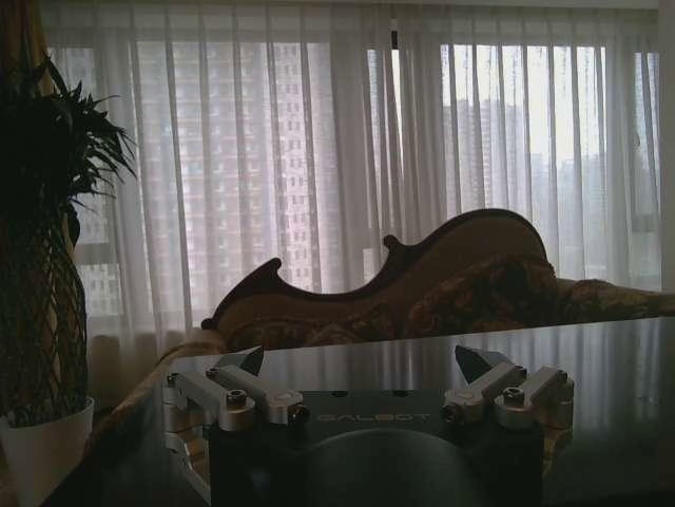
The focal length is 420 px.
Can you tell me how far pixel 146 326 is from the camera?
242.2 centimetres

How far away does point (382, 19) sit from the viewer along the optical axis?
2.54m

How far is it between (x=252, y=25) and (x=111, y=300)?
5.916 ft

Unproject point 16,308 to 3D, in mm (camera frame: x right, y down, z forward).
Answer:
(-1281, 205, 1639)

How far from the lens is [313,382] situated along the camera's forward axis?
51.2 centimetres

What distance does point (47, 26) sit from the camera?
89.22 inches

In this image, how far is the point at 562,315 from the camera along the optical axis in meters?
1.73

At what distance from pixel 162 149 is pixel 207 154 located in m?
0.25

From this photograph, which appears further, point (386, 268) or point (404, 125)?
point (404, 125)

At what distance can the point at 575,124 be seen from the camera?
2751 millimetres

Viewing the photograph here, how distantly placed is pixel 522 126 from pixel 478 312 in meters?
1.58

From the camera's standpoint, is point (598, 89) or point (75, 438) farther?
point (598, 89)

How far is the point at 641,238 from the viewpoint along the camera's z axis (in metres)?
2.85

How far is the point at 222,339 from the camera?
1.68 metres

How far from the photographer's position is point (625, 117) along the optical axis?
280.5 cm

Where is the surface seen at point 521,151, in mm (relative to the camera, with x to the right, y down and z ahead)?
(1201, -695, 2714)

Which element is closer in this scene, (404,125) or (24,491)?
(24,491)

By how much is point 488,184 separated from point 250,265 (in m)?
1.60

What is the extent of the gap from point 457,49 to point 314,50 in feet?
3.00

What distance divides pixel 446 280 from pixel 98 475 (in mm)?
1693

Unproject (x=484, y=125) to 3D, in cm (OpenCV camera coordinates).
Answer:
(94.4, -85.5, 267.7)
